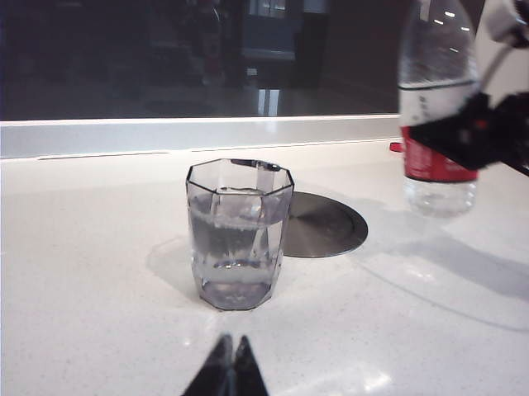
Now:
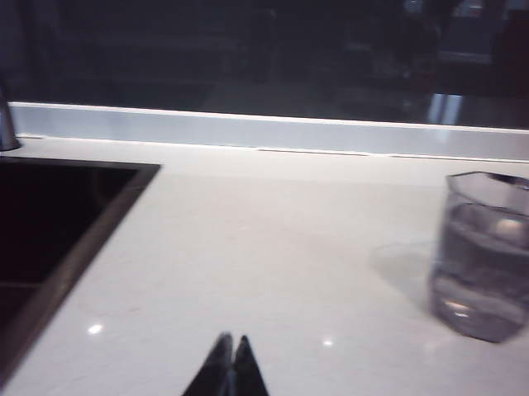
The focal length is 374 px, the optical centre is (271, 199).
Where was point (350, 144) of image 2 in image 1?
[147, 145]
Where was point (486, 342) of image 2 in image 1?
[242, 313]
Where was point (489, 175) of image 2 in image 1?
[232, 161]
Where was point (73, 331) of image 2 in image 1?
out of view
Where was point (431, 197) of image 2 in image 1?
hidden
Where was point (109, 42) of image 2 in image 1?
out of view
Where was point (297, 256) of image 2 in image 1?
[61, 270]
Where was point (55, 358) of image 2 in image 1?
out of view
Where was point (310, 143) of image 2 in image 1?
[102, 146]
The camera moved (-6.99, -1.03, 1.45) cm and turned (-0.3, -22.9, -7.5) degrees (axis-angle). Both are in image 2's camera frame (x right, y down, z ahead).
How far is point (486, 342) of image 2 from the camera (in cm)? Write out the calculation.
In image 1: (242, 313)
Lens distortion: small
Corrected for the turn = (242, 313) rotated by (0.3, 22.9, 7.5) degrees = (380, 321)
Disparity in x = 380 - 486 = -106 px
Pixels from centre = 380 - 271 = 109 px
Depth = (focal length * move right - pixels from centre * move ahead) / disparity = (374 * (-6.99) - 109 * 1.45) / (-106) = (-2614.26 - 158.05) / (-106) = -2772.31 / (-106) = 26.2 cm
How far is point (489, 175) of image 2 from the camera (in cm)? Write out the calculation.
In image 1: (232, 161)
Lens distortion: small
Corrected for the turn = (232, 161) rotated by (0.3, 22.9, 7.5) degrees = (390, 163)
Disparity in x = 390 - 489 = -99 px
Pixels from centre = 390 - 271 = 119 px
Depth = (focal length * move right - pixels from centre * move ahead) / disparity = (374 * (-6.99) - 119 * 1.45) / (-99) = (-2614.26 - 172.55) / (-99) = -2786.81 / (-99) = 28.1 cm
